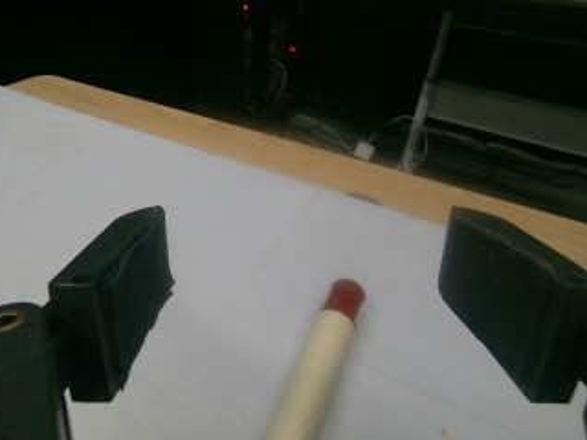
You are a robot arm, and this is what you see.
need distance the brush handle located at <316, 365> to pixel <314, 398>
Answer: 0.6 inches
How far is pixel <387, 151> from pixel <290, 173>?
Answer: 56.6 inches
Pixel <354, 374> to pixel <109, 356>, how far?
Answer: 7.0 inches
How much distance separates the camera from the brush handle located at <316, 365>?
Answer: 7.9 inches
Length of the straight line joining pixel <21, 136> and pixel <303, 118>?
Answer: 67.1 inches
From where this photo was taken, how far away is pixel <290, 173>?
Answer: 16.2 inches
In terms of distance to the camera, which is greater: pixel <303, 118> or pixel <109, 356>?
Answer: pixel <303, 118>
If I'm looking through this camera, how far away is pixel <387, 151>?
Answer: 69.5 inches
